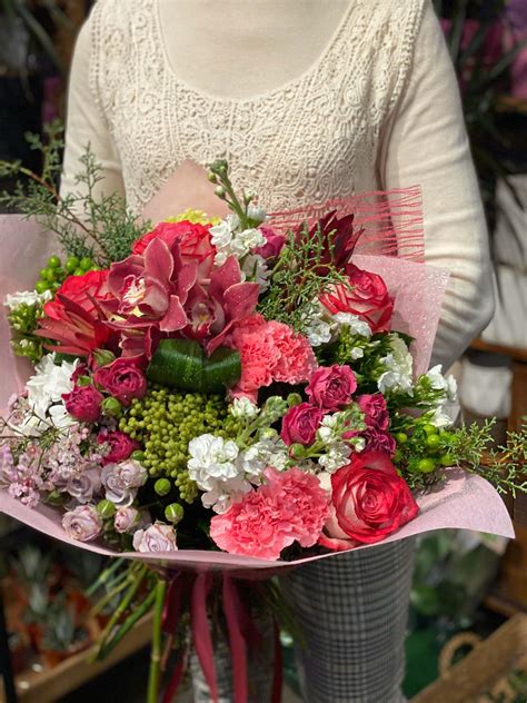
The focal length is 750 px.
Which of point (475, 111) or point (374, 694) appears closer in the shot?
point (374, 694)

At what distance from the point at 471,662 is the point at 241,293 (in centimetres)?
124

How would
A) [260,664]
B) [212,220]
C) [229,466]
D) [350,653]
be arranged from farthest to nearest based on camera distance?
[260,664] > [350,653] > [212,220] > [229,466]

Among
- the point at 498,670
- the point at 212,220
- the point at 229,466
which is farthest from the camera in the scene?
the point at 498,670

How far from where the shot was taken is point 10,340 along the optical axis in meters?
0.82

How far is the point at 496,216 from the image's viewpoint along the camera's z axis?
5.89 ft

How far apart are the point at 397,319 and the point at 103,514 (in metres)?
0.35

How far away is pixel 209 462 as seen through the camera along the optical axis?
623mm

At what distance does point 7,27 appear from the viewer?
190 cm

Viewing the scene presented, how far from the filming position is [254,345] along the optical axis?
68cm

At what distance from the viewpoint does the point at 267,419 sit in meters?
0.63

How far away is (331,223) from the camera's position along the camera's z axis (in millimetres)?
738

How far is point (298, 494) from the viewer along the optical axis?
652mm

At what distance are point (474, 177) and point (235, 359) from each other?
430 millimetres

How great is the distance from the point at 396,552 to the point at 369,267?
0.41 metres

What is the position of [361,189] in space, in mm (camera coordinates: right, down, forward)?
(124, -204, 940)

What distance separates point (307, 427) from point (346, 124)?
429mm

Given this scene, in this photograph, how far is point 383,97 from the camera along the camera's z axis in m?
0.89

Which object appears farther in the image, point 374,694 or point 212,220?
point 374,694

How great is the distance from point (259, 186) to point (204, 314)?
1.01 feet

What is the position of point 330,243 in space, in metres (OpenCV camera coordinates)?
(0.06, -0.10, 0.71)

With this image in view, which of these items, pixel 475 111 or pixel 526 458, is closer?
pixel 526 458

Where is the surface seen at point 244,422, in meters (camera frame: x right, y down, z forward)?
(-0.02, 0.06, 0.65)
